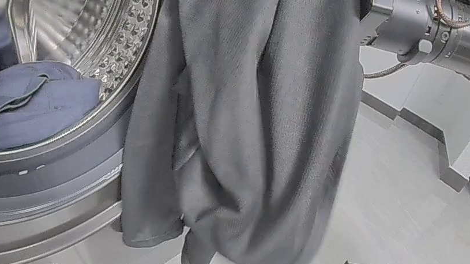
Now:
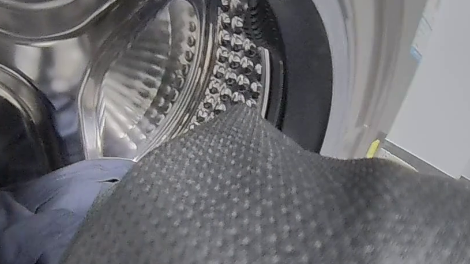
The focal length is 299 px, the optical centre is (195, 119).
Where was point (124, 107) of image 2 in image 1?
[56, 22]
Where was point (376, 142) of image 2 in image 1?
hidden
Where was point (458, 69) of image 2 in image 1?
hidden
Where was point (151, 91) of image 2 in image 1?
[80, 5]
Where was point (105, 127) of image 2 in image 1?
[39, 39]
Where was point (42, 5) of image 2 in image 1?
out of view
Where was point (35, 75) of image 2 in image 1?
out of view
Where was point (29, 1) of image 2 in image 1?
out of view
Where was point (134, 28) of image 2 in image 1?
out of view
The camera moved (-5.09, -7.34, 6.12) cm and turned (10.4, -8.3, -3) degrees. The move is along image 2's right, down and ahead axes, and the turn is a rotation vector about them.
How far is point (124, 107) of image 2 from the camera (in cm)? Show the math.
Same point in image 1: (56, 22)
Lens distortion: too large to triangulate
Depth by eye ≈ 46.7 cm
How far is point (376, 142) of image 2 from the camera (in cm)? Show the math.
Same point in image 1: hidden, so can't triangulate
Depth by eye ≈ 29.9 cm
